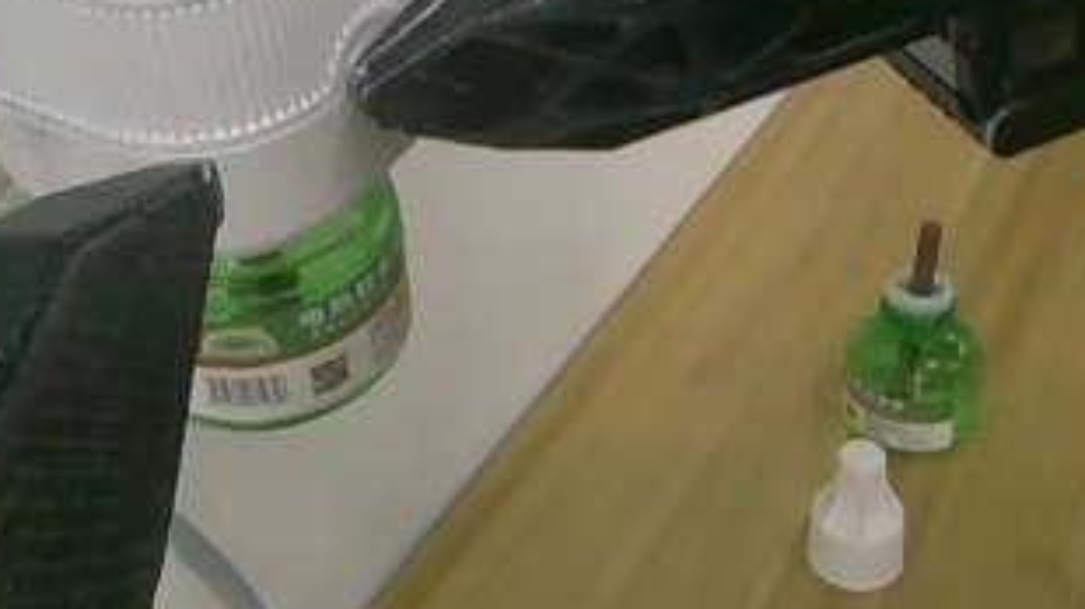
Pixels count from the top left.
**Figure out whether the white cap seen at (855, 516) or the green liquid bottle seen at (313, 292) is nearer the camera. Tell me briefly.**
The green liquid bottle.

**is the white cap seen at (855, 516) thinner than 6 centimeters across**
Yes

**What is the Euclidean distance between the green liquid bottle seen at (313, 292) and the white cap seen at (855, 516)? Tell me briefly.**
approx 26 centimeters

